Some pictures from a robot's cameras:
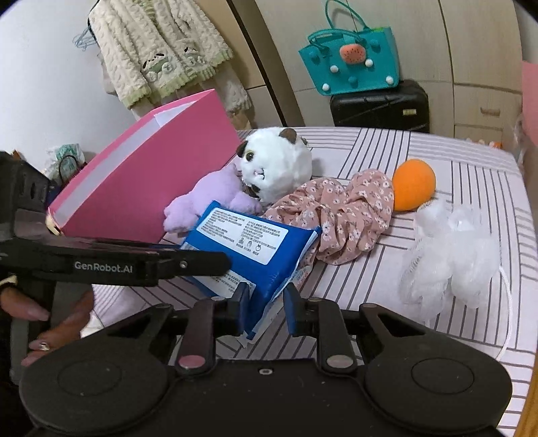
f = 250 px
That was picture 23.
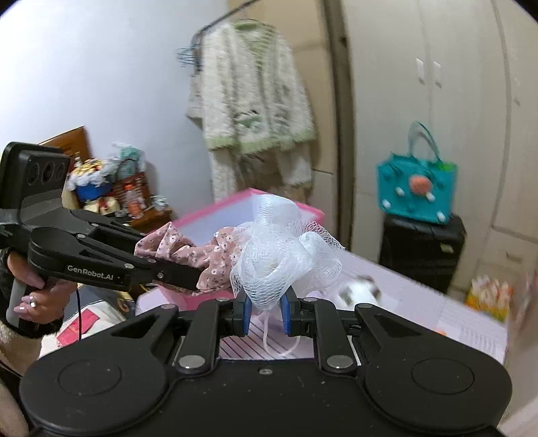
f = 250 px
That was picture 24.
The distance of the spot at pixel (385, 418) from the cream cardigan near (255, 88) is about 45.2 inches.
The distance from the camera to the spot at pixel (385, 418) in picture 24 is 1.4 inches.
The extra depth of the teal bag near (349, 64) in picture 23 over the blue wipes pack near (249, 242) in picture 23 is 17.9 inches.
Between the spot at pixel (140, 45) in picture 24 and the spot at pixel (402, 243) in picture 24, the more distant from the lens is the spot at pixel (140, 45) in picture 24.
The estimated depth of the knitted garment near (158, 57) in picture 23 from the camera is 29.8 inches.
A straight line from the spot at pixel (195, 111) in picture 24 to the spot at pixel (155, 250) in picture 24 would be 56.9 inches long.
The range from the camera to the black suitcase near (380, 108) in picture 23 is 26.5 inches.
